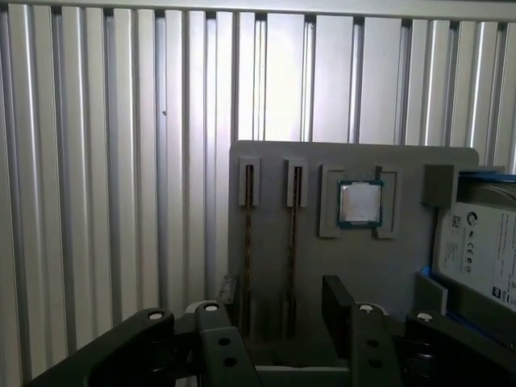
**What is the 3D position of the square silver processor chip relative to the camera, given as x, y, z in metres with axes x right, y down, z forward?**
[0.080, 0.000, 0.248]

